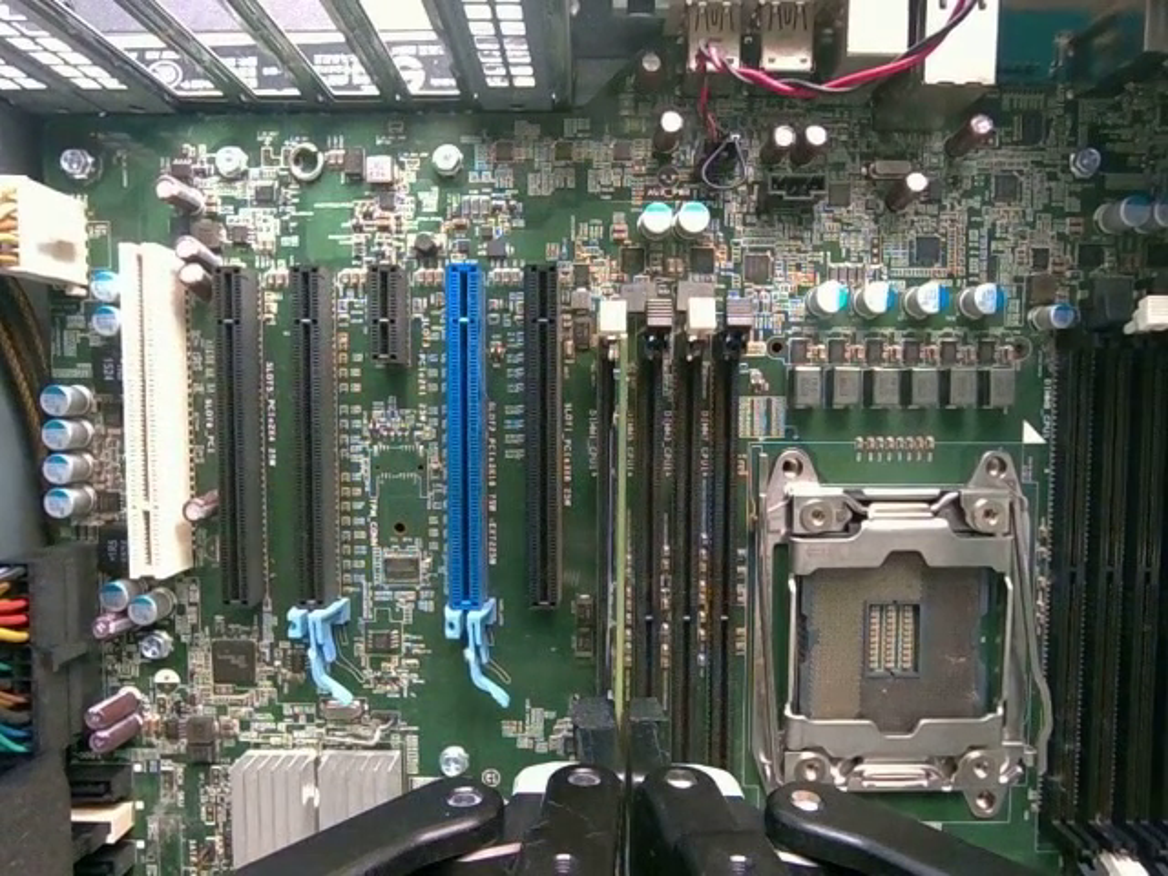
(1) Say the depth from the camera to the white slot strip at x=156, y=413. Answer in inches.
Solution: Maybe 7.4 in.
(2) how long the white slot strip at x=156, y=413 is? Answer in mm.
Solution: It comes to about 87 mm.
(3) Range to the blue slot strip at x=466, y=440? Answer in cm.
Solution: 19.3 cm from the camera.
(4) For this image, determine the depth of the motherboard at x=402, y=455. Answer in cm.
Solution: Its depth is about 20.0 cm.
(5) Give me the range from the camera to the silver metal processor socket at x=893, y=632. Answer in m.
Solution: I'd say 0.199 m.
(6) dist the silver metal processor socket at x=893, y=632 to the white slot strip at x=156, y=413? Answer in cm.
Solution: Approximately 20.8 cm.
